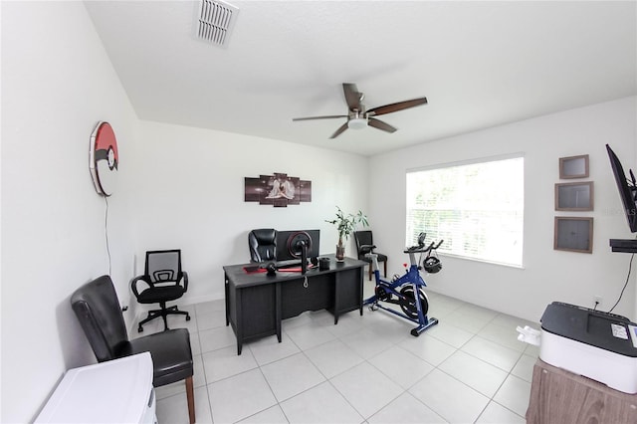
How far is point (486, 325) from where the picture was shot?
278 centimetres

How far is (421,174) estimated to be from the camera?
419 centimetres

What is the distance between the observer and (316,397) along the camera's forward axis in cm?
170

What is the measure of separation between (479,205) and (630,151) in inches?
57.4

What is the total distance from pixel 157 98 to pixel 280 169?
1.97 meters

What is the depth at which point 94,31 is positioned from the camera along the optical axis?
1490 millimetres

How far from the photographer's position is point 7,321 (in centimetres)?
74

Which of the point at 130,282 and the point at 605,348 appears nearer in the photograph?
the point at 605,348

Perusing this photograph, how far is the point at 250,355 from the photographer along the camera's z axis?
217 cm

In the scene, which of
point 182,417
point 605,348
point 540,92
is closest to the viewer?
point 605,348

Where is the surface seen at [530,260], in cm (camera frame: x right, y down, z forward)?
(278, 64, 291)

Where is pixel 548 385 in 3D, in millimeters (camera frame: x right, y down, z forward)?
(1262, 951, 1209)

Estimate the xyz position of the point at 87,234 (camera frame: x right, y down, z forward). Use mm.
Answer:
(-1473, 143, 1405)

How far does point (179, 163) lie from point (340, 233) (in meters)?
2.55

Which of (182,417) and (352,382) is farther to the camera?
(352,382)

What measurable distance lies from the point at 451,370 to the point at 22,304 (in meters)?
2.82

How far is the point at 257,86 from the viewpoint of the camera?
2.17m

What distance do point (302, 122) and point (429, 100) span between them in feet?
5.26

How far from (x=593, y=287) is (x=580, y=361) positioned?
7.17ft

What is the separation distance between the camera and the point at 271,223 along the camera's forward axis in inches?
155

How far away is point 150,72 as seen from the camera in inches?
77.2

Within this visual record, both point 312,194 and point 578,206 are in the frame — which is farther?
point 312,194

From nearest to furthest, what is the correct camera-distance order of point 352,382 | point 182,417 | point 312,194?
point 182,417, point 352,382, point 312,194
